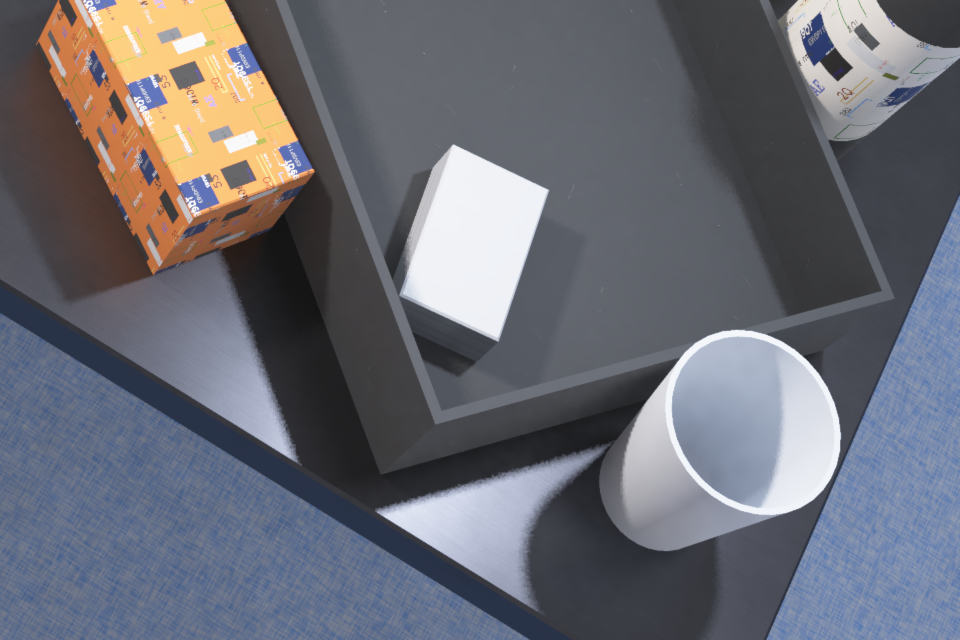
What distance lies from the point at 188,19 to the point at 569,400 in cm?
25.2

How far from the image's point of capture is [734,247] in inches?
55.16

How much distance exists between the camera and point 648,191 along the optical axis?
4.573 feet

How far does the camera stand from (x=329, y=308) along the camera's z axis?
4.245 feet

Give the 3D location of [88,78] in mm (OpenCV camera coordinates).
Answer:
(-182, -112, 1260)

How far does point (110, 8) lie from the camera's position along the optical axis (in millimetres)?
1237

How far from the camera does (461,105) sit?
1.37 metres

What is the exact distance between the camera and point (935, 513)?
2296 mm

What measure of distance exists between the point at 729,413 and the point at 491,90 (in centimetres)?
20.9

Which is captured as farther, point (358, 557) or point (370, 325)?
point (358, 557)

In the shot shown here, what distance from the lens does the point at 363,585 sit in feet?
6.83

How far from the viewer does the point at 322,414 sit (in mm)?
1285

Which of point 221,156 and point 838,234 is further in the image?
point 838,234

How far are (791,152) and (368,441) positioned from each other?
0.887ft

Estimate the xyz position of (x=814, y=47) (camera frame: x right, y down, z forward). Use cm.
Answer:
(16.7, -13.6, 135.4)

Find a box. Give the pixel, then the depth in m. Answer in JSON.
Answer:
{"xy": [175, 121], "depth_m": 1.229}

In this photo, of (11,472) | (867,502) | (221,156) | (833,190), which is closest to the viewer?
(221,156)

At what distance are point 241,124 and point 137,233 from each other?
0.08m
